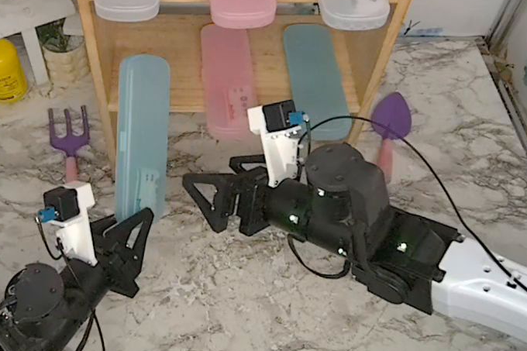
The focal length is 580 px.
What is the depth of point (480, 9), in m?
1.193
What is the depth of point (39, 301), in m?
0.560
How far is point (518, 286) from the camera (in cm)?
49.6
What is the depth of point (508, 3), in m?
1.185
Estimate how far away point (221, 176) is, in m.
0.631
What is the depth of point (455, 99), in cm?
114.3
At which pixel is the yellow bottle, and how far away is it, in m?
(6, 80), 1.060 m
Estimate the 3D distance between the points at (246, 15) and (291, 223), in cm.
23.4
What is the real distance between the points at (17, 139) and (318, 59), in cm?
56.4
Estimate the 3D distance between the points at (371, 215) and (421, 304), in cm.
9.4
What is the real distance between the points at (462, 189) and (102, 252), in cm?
67.7
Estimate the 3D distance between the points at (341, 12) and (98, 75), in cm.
33.9
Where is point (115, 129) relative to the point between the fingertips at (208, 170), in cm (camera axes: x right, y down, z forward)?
-11.5, -5.2, 0.0
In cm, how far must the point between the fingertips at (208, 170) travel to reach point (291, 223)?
13.7
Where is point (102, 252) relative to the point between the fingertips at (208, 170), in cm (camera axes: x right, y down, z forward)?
-12.1, 8.3, -7.0
